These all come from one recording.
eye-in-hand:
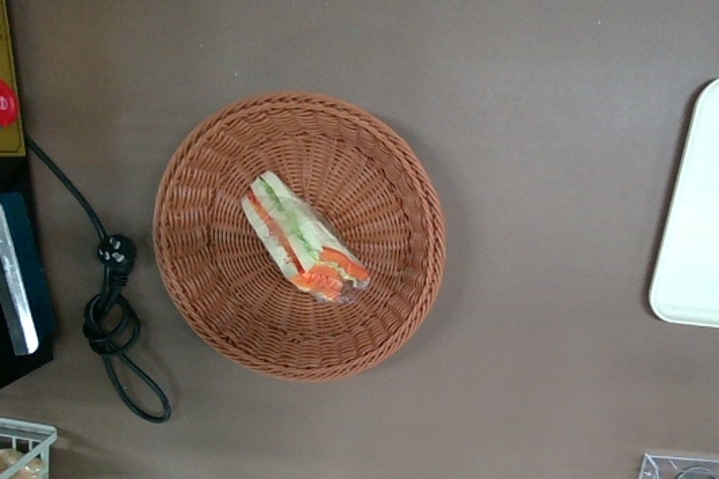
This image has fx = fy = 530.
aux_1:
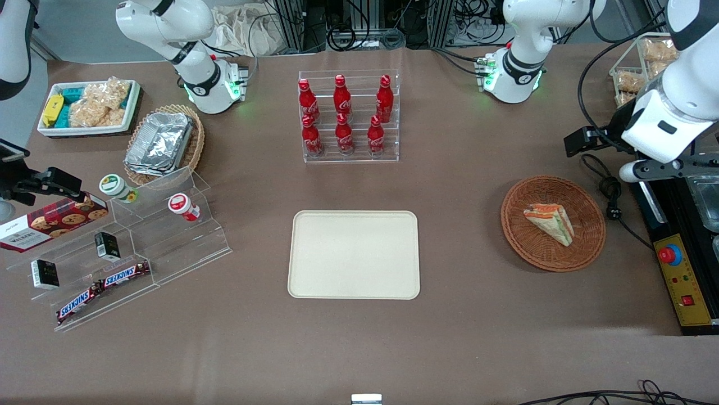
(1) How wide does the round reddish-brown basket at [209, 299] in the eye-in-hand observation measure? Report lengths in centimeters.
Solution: 29.3 cm
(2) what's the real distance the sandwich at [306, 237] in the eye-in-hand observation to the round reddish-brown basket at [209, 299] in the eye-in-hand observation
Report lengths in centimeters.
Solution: 16.3 cm
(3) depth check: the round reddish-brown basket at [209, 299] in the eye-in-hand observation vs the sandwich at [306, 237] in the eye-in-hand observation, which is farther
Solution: the round reddish-brown basket
